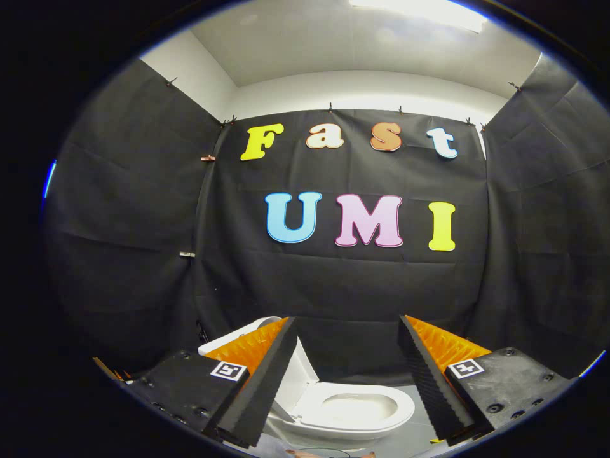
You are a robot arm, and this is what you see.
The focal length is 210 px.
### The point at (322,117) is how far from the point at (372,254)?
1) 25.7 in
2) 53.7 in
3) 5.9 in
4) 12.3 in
2)

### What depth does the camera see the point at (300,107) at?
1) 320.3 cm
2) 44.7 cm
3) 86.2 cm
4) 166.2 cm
4)

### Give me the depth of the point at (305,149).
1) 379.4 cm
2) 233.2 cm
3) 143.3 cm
3)

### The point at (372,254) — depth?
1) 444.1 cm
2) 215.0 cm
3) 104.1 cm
3)

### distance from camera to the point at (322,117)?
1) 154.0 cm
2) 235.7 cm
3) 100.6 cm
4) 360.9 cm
1)

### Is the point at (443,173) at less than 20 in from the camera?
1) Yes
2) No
2)

